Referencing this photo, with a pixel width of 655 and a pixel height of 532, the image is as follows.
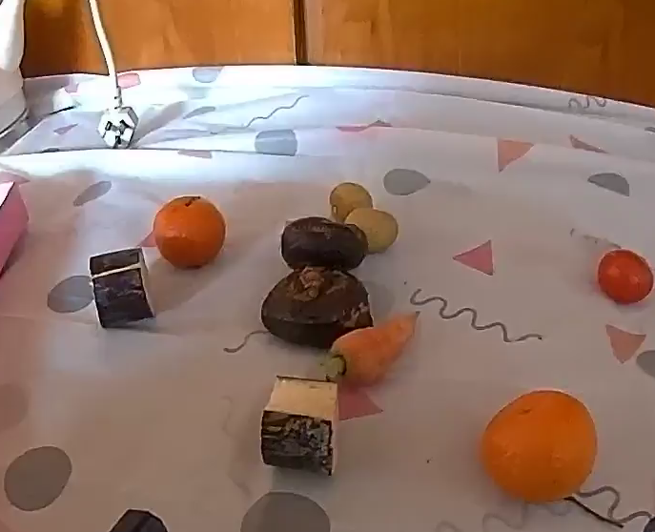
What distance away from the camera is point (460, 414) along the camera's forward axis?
0.225 metres

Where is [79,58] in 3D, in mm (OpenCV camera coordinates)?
(-271, -229, 569)

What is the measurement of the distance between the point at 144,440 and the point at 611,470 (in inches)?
7.26

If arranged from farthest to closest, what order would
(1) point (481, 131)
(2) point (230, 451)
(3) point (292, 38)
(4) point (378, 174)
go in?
(3) point (292, 38)
(1) point (481, 131)
(4) point (378, 174)
(2) point (230, 451)

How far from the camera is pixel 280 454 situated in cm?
19.4

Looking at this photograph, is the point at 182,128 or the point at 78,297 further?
the point at 182,128

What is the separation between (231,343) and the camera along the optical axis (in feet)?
0.868

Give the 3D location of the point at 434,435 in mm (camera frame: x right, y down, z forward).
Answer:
(41, 65, 217)

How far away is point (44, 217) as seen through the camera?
0.373 m

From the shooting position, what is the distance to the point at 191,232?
0.988 feet

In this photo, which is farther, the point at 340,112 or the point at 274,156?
the point at 340,112

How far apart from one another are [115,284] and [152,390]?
5.3cm

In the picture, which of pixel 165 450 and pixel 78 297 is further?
pixel 78 297

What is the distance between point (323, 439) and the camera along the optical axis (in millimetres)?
189

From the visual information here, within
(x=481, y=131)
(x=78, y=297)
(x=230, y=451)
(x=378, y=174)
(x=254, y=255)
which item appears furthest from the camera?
(x=481, y=131)

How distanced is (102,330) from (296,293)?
0.330 ft

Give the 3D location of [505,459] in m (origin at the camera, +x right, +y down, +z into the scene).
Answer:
(0.059, 0.063, 0.180)

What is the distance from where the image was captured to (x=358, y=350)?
9.15 inches

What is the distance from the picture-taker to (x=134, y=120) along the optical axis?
1.540 feet

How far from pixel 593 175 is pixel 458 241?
118 millimetres

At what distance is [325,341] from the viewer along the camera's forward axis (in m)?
0.254

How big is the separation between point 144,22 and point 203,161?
24.0 cm

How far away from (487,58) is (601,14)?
0.109 meters
